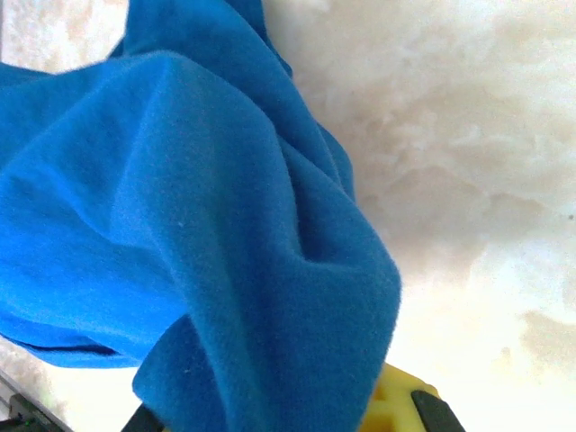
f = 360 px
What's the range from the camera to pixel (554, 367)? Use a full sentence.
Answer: The depth of pixel (554, 367) is 13.6 centimetres.
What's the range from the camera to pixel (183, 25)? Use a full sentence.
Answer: The depth of pixel (183, 25) is 21.5 centimetres.
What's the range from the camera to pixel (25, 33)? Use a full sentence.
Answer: The depth of pixel (25, 33) is 52.1 centimetres.
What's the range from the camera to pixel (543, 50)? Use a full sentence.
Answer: The depth of pixel (543, 50) is 14.2 centimetres.
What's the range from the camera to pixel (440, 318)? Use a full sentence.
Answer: The depth of pixel (440, 318) is 16.2 centimetres.
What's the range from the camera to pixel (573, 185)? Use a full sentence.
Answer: The depth of pixel (573, 185) is 13.4 centimetres.
